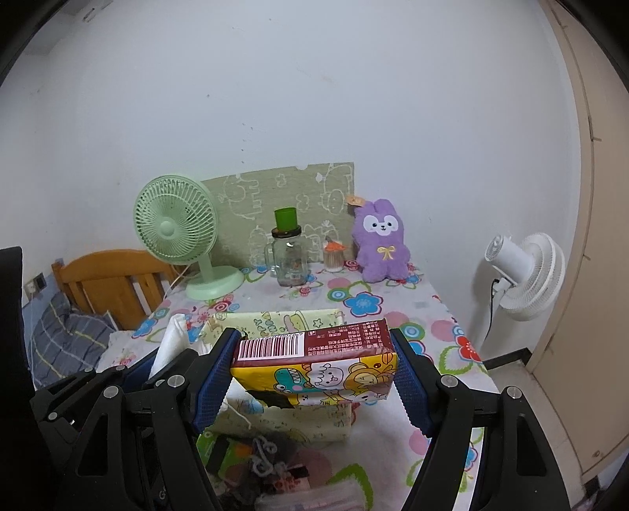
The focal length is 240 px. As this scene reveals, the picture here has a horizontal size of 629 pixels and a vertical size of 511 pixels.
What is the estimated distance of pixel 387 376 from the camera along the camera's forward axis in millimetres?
96

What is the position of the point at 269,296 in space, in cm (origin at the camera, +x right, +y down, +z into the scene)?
(-10.2, 6.4, 56.9)

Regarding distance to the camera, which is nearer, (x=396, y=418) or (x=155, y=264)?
(x=396, y=418)

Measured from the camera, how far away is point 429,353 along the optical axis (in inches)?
13.74

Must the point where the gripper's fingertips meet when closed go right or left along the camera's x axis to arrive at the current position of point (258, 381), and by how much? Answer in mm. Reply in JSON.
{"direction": "left", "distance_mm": 26}

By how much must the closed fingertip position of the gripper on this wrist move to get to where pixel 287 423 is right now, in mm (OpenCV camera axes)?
(-27, 125, 86)

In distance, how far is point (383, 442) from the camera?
0.752 feet

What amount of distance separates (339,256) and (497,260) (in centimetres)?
46.4

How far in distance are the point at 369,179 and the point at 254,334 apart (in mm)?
503

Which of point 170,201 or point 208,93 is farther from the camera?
point 208,93

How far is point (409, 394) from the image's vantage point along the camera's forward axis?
76 mm

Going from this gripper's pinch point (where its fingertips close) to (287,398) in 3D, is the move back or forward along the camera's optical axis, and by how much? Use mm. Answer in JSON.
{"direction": "back", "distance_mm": 21}

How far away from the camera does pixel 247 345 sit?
0.10m

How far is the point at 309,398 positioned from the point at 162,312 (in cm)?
57.0

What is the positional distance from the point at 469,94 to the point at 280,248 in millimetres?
743

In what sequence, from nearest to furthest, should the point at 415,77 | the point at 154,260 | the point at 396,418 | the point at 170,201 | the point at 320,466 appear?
the point at 320,466
the point at 396,418
the point at 170,201
the point at 415,77
the point at 154,260

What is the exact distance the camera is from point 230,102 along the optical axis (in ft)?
1.72

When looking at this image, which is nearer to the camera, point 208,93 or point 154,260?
point 208,93

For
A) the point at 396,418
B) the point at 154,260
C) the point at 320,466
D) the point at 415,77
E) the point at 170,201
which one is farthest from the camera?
the point at 154,260

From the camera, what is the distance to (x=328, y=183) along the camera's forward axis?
62.9 centimetres

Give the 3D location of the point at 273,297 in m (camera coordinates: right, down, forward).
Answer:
(-0.093, 0.066, 0.563)

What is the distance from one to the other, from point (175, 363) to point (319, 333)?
9.6 cm

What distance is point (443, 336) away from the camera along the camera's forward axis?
37.9 centimetres

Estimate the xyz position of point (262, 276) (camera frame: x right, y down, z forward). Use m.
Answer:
(-0.140, 0.021, 0.664)

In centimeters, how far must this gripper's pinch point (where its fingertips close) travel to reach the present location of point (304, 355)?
3.5

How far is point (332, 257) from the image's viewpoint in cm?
63.1

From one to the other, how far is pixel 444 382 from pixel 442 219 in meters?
0.71
